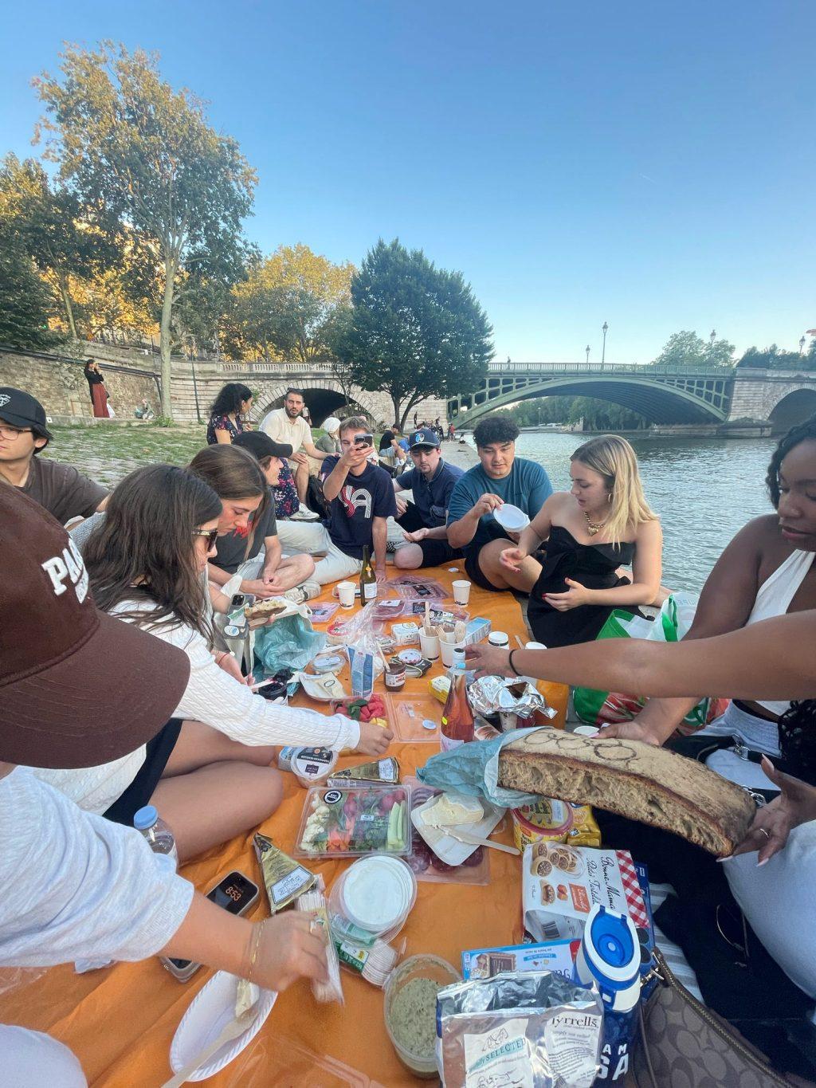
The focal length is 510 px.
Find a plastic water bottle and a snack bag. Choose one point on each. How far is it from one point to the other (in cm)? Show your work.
Plastic water bottle: at (612, 985), depth ≈ 56.0 cm
Snack bag: at (577, 888), depth ≈ 76.6 cm
Gap in the image plane ≈ 4.5 cm
Depth gap = 76.6 − 56.0 = 20.6 cm
Total distance = √(gap in the image plane² + depth gap²) = √(4.5² + 20.6²) = 21.1 cm
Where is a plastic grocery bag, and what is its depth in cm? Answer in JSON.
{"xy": [651, 632], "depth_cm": 117.0}
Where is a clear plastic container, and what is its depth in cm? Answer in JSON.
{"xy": [355, 822], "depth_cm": 92.0}
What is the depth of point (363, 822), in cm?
91.8
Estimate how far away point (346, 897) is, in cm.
78.0
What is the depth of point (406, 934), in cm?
78.1
